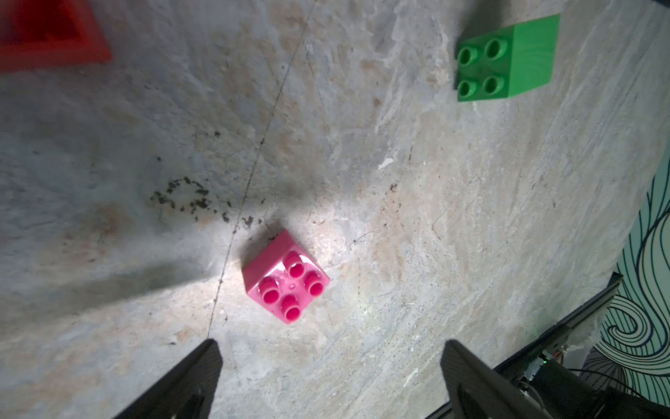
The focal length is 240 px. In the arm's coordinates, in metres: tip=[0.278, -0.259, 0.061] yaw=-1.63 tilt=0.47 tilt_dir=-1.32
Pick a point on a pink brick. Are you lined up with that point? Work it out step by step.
Pink brick: pixel (284, 278)
Spot straight below the gripper: (304, 298)
Offset right in the picture ~ -0.010 m
Offset up in the picture ~ 0.012 m
Picture right, in the arm's axes = (cos(yaw), sin(yaw)) = (cos(-1.63), sin(-1.63)) = (-0.059, -0.998)
Picture up, in the arm's axes = (-sin(yaw), cos(yaw)) = (0.998, -0.059)
Move = offset right * picture right + offset up * picture up = -0.010 * (-0.059, -0.998) + 0.012 * (0.998, -0.059) = (0.013, 0.009) m
Target = tip + move = (0.278, -0.259) + (0.013, 0.009) = (0.291, -0.250) m
Length of the move = sqrt(0.013**2 + 0.009**2) = 0.016 m
Lined up (within 0.02 m)? 0.016 < 0.02, so yes
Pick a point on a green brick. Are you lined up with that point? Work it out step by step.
Green brick: pixel (506, 60)
Spot straight below the gripper: (304, 298)
Offset right in the picture ~ 0.114 m
Offset up in the picture ~ 0.110 m
Picture right, in the arm's axes = (cos(yaw), sin(yaw)) = (cos(-1.63), sin(-1.63)) = (-0.059, -0.998)
Picture up, in the arm's axes = (-sin(yaw), cos(yaw)) = (0.998, -0.059)
Move = offset right * picture right + offset up * picture up = 0.114 * (-0.059, -0.998) + 0.110 * (0.998, -0.059) = (0.103, -0.120) m
Target = tip + move = (0.278, -0.259) + (0.103, -0.120) = (0.381, -0.379) m
Length of the move = sqrt(0.103**2 + (-0.120)**2) = 0.158 m
Lined up (within 0.02 m)? 0.158 >= 0.02, so no
